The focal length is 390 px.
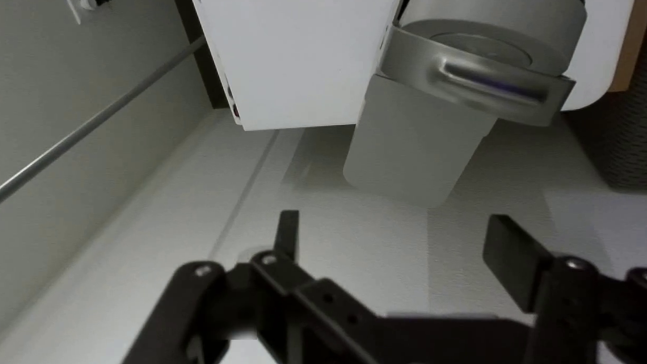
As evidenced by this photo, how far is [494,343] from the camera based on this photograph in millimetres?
86

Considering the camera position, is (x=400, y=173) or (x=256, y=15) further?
(x=256, y=15)

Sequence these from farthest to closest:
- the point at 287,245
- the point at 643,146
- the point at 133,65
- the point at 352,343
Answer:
1. the point at 133,65
2. the point at 643,146
3. the point at 287,245
4. the point at 352,343

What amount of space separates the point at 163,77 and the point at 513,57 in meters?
1.189

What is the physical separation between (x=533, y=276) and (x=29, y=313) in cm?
95.2

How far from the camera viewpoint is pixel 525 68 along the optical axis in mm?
203

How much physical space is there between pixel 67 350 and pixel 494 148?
986 mm

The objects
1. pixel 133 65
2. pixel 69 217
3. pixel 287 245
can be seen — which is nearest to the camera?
pixel 287 245

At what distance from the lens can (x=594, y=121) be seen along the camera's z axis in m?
0.815

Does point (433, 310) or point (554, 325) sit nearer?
point (554, 325)

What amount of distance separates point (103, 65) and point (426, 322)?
3.617ft

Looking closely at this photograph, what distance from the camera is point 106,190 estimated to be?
3.192 feet

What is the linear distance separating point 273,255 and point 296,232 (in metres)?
0.022

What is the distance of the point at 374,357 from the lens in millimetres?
71

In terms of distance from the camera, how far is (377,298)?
662 mm

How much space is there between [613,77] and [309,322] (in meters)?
0.677

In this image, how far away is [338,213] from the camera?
0.856 meters

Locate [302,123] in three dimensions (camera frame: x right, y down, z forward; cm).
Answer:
(-4.0, -11.4, 74.4)

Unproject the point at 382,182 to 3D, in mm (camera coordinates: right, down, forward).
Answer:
(62, 1, 403)

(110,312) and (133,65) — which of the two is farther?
(133,65)

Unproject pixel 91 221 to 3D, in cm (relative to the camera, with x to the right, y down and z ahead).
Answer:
(-55.8, 9.5, 93.0)

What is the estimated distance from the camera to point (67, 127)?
2.884ft

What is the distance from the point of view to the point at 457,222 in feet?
2.530
